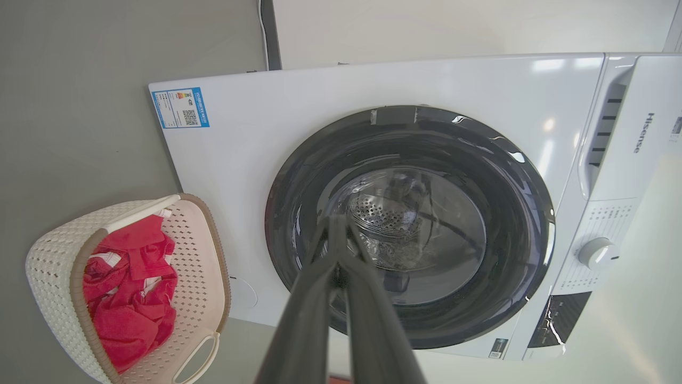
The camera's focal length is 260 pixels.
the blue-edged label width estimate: 2.5 in
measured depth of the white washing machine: 14.6 in
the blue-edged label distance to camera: 17.3 in
